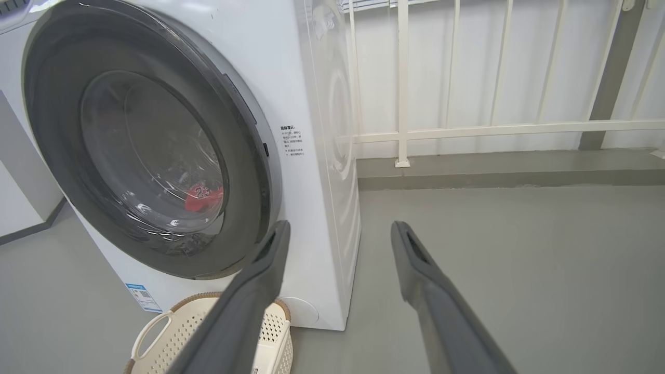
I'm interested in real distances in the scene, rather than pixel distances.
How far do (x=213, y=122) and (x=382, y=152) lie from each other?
49.17 inches

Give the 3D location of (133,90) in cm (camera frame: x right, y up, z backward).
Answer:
(-38.9, 23.0, -48.8)

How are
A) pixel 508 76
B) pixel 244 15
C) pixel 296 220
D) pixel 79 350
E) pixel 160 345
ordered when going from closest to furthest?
1. pixel 244 15
2. pixel 296 220
3. pixel 160 345
4. pixel 79 350
5. pixel 508 76

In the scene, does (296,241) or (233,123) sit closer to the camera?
(233,123)

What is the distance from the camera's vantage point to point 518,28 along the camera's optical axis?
1065 mm

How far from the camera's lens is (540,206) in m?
1.029

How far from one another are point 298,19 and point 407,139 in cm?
111.4

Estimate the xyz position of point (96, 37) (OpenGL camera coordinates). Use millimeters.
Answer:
(-328, 237, -338)

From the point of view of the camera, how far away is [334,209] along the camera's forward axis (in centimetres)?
52.9

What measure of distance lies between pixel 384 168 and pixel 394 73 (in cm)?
47.4

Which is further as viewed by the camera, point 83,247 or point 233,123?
point 83,247

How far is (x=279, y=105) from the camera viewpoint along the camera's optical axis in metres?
0.379

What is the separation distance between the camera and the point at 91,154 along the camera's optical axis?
19.78 inches

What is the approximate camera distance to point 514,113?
1.225m

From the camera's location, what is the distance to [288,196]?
0.457m

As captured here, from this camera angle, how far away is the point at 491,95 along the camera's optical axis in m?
1.214

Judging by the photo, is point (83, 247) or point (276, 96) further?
point (83, 247)

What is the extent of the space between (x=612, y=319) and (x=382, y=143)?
1.172 meters

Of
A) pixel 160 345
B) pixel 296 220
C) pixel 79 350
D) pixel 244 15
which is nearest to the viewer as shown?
pixel 244 15

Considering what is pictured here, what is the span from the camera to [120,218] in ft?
1.770

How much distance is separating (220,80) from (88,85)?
11.20 inches

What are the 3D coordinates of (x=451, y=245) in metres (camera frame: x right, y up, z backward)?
(0.425, -0.135, -0.900)

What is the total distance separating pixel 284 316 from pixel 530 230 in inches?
35.80
